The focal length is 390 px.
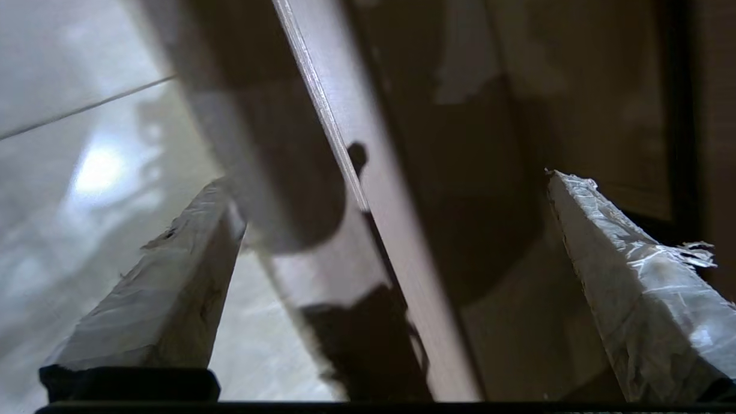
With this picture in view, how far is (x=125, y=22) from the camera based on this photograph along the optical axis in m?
0.350

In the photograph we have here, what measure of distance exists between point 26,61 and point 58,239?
0.161 meters

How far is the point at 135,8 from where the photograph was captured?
0.351 meters

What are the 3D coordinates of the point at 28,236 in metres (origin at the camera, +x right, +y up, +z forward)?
(-0.321, -0.028, 0.362)

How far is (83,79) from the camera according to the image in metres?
0.348

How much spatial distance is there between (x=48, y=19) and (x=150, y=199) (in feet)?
0.571

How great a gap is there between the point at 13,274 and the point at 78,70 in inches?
8.02

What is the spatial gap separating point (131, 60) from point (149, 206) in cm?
14.0

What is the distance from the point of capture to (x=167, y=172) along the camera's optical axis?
38.7 cm

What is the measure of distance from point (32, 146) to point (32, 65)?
0.070m

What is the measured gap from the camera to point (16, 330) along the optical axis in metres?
0.374

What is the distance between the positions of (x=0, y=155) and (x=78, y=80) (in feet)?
0.308

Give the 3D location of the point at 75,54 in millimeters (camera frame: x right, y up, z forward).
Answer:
(-261, 137, 342)

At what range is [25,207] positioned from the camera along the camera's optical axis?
356 mm

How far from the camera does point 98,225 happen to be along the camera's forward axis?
14.82 inches

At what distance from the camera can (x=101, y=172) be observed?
36.7 centimetres

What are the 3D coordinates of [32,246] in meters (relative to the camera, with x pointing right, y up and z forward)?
(-0.320, -0.038, 0.365)

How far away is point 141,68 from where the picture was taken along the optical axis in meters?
0.361
